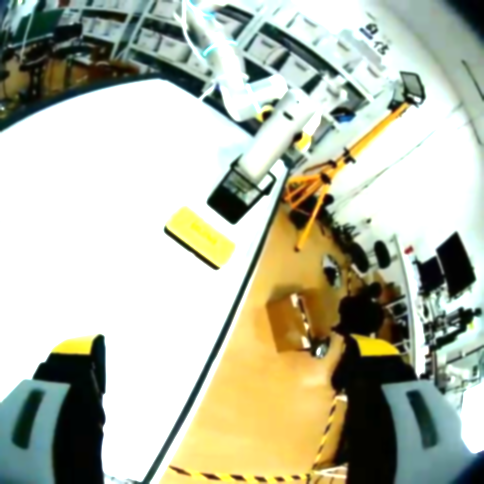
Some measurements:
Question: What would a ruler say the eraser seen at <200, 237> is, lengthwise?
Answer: Approximately 0.114 meters

